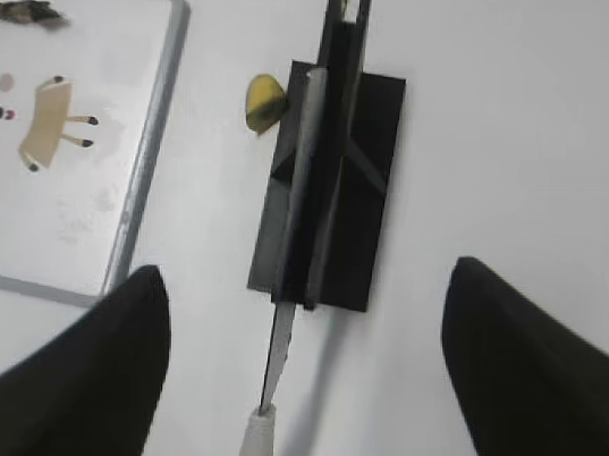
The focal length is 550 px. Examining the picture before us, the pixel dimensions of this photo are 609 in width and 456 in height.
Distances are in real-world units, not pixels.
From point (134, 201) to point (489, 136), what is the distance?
0.238 meters

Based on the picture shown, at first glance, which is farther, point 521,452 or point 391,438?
point 391,438

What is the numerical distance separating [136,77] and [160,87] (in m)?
0.018

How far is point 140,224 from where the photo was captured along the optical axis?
0.373 m

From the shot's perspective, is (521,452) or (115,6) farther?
(115,6)

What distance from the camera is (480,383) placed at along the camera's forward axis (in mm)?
105

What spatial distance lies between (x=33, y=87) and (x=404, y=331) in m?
0.294

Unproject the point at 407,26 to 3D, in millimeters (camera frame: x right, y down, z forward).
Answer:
(71, -138, 373)

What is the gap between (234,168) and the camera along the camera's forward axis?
37.2 centimetres

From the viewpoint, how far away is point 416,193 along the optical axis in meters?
0.364

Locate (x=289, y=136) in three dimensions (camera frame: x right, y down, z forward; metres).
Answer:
(-0.010, -0.061, 0.370)

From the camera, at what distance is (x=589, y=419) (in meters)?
0.071

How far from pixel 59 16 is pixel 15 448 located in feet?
1.208

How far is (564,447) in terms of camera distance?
77mm

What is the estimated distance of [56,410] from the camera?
7.3 cm

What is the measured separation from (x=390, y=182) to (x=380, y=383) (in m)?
0.128

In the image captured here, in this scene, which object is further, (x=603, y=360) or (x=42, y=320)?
(x=42, y=320)

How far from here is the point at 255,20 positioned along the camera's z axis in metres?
0.378

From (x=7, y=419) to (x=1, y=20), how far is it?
39.0 centimetres

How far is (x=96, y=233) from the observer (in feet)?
1.205

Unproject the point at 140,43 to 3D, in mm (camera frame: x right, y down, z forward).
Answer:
(-112, -125, 373)
